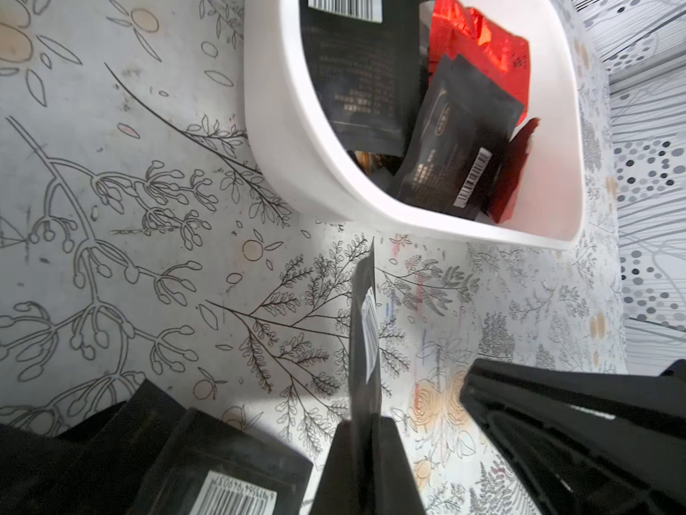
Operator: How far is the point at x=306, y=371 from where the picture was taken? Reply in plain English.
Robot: That's 149 mm.
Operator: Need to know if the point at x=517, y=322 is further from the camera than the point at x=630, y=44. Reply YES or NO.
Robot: NO
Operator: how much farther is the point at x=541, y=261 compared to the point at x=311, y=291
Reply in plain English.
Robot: 169 mm more distance.
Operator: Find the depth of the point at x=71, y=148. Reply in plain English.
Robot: Its depth is about 105 mm.
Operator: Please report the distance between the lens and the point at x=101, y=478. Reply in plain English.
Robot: Roughly 89 mm from the viewpoint.
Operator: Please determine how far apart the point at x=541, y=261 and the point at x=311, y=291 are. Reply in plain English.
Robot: It comes to 284 mm.
